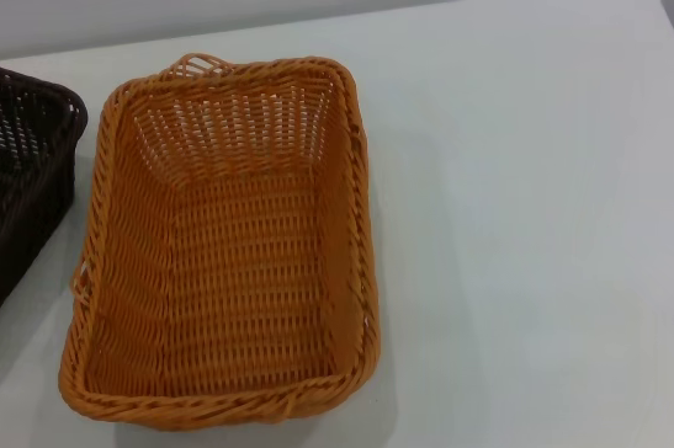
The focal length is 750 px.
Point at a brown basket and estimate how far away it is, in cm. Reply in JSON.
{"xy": [223, 246], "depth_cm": 60.1}
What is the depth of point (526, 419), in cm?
49.3
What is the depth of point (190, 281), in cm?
58.6
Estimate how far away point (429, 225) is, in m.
0.588
